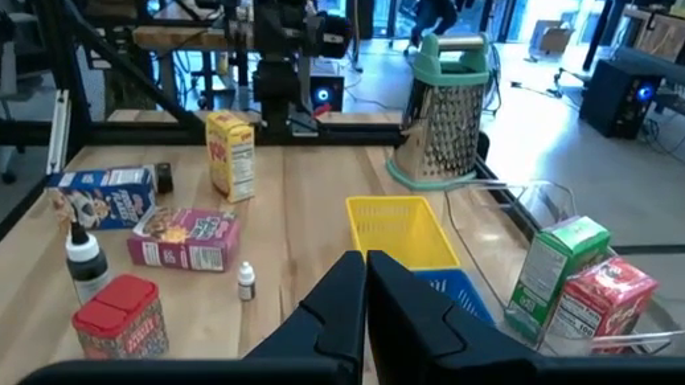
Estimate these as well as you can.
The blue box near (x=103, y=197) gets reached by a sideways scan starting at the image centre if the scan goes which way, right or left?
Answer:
left
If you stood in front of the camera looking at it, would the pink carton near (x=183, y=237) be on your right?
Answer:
yes
